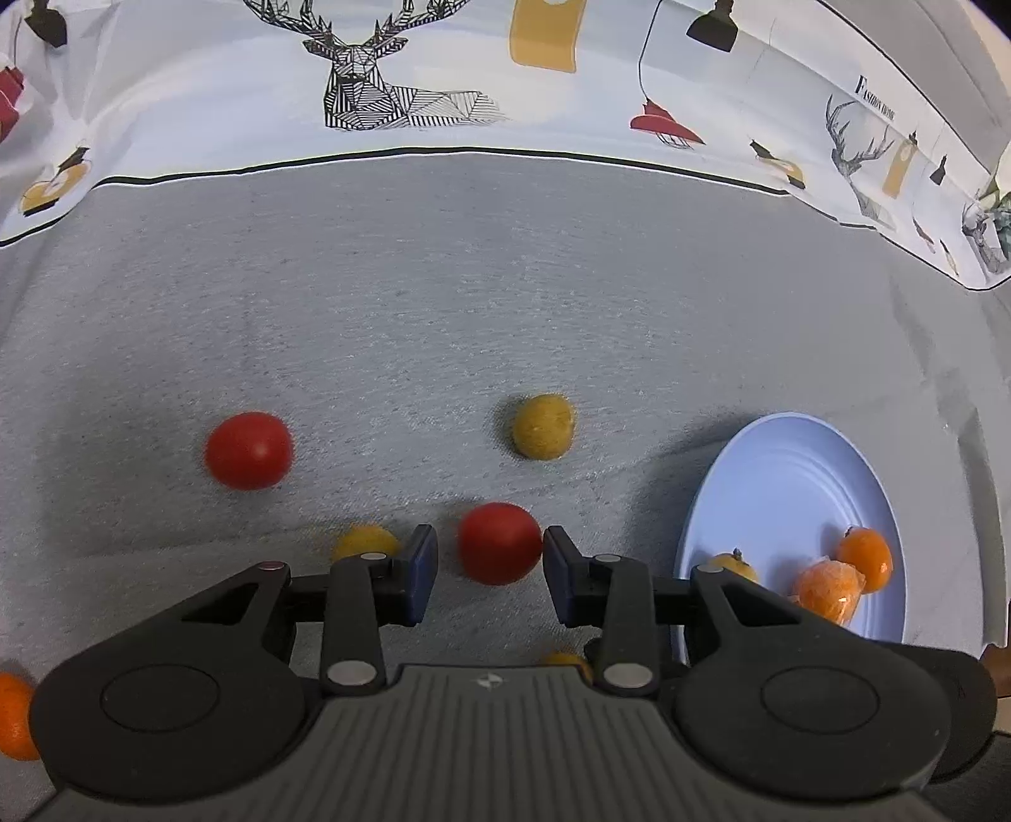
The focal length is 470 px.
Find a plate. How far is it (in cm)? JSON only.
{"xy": [778, 481], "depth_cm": 22.4}
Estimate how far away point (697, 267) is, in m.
0.274
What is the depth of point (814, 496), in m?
0.229
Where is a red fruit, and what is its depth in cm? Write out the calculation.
Location: (500, 542)
Endpoints: (499, 503), (499, 585)
Size in the image = 585 - 503 = 82 px
True size ≈ 2.8 cm
Distance = focal length × true size / size in the image = 470 × 2.8 / 82 = 16.0 cm
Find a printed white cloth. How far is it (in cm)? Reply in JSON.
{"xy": [443, 76], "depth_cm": 28.3}
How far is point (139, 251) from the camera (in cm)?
18.0
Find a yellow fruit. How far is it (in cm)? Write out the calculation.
Location: (544, 425)
Endpoints: (544, 394), (544, 460)
Size in the image = 460 - 394 = 66 px
True size ≈ 2.8 cm
Distance = focal length × true size / size in the image = 470 × 2.8 / 66 = 19.9 cm
